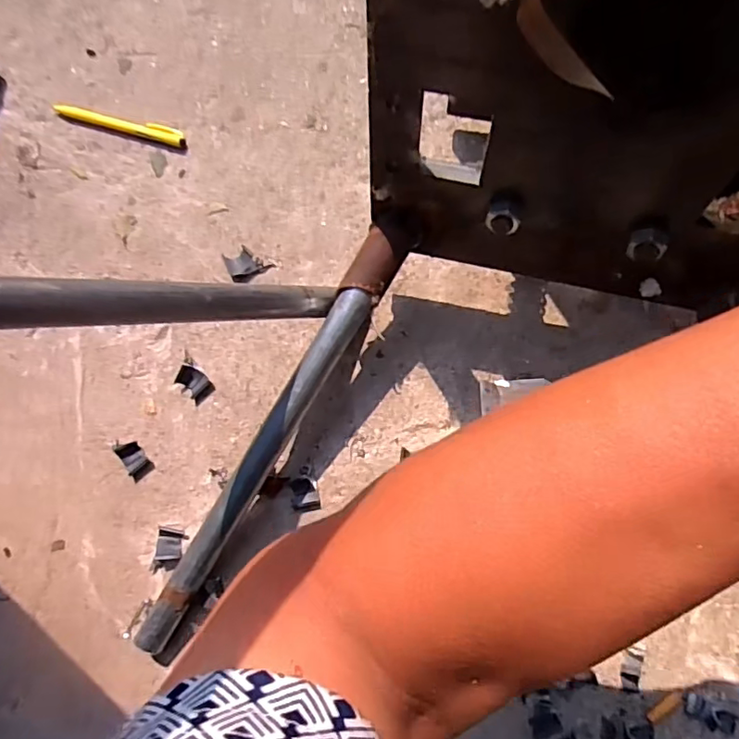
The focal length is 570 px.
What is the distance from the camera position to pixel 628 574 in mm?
165

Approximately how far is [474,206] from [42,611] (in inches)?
18.50

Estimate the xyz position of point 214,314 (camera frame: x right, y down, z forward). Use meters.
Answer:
(-0.095, -0.034, 0.348)

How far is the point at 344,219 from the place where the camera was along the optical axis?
48.6 centimetres

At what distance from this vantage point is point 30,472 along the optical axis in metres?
0.486

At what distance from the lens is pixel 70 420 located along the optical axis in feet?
1.600

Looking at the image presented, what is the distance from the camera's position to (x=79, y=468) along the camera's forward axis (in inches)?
19.02

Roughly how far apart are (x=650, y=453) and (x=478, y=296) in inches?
12.60

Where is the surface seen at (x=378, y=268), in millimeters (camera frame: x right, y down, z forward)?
(6, -73, 405)

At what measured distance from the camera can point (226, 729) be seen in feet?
0.465

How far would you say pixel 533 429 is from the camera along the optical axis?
17.9cm

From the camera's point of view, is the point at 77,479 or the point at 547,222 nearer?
the point at 547,222

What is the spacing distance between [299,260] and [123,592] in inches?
12.34

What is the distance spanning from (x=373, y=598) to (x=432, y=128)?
426 millimetres

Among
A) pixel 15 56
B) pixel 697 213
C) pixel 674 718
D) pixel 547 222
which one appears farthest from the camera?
pixel 15 56

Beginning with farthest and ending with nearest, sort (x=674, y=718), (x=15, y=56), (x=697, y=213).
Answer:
(x=15, y=56) → (x=674, y=718) → (x=697, y=213)

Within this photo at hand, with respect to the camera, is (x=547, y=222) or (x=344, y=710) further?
(x=547, y=222)

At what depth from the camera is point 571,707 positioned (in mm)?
430

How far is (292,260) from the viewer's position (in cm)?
49.0

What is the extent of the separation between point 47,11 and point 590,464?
0.634 meters

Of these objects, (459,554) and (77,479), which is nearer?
(459,554)

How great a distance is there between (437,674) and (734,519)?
3.83 inches

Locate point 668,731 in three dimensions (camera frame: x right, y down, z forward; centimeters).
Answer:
(22.1, 26.7, 42.0)
